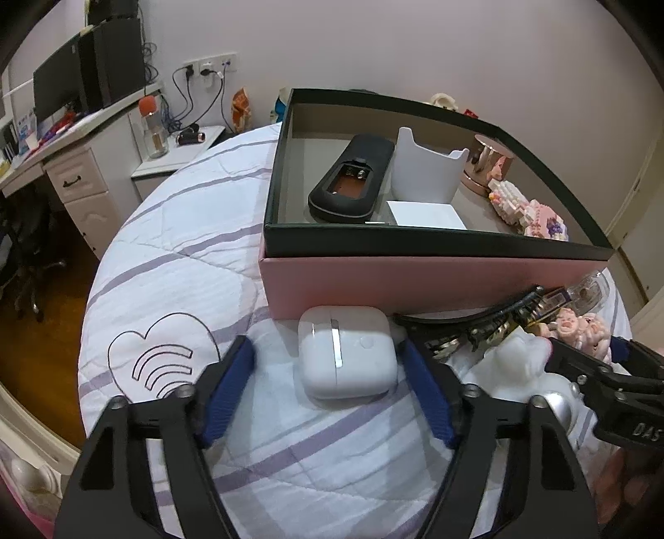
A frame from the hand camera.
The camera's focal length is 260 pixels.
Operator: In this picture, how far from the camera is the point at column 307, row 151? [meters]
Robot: About 0.229m.
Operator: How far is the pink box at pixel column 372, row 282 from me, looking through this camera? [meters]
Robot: About 0.104m.
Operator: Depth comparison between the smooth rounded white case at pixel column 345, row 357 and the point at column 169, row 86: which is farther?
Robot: The point at column 169, row 86.
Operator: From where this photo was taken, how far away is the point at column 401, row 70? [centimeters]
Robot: About 79.0cm.
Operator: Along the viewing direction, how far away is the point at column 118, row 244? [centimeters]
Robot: About 14.4cm.
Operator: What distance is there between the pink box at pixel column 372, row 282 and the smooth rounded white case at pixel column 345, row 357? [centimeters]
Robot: About 3.2cm.
